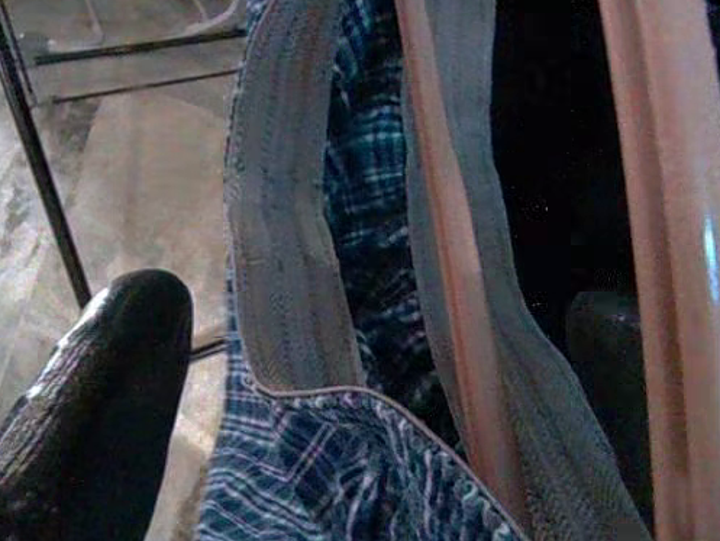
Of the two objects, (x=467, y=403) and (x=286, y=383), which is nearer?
(x=467, y=403)

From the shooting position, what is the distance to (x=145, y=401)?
0.077 m

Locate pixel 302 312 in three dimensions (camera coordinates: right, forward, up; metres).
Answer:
(-0.013, 0.139, -0.010)

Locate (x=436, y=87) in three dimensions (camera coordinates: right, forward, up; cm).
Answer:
(1.7, 12.7, 3.9)

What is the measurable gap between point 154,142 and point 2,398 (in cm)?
53.2

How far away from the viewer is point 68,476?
2.36 inches

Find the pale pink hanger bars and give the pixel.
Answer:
(672, 285)

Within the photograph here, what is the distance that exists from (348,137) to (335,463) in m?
0.084

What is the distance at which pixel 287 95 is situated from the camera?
0.145 m

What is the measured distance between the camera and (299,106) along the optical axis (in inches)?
5.80

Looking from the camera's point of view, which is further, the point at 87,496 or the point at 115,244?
the point at 115,244

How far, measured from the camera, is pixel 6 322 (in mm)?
812

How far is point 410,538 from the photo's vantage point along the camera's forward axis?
0.307 ft

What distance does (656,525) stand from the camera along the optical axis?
0.061 metres

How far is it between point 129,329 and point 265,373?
0.053 meters

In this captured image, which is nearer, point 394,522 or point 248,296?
point 394,522

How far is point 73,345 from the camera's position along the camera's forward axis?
0.072 m
